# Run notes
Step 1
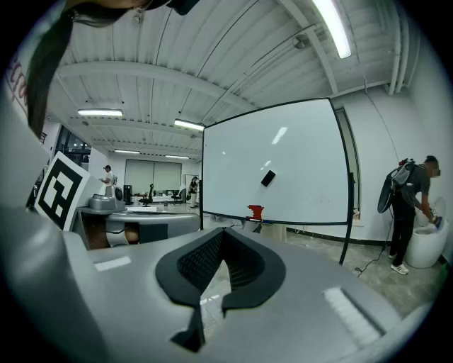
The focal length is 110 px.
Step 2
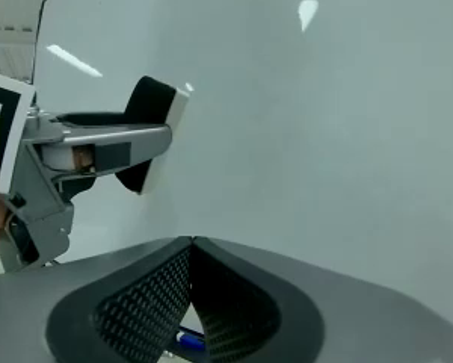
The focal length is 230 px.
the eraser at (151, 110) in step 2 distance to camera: 19.4cm
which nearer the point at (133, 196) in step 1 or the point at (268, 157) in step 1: the point at (268, 157) in step 1
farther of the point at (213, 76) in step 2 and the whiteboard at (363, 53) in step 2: the point at (213, 76) in step 2
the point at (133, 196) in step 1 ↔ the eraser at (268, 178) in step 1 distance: 568.1cm
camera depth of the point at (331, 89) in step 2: 20.0cm
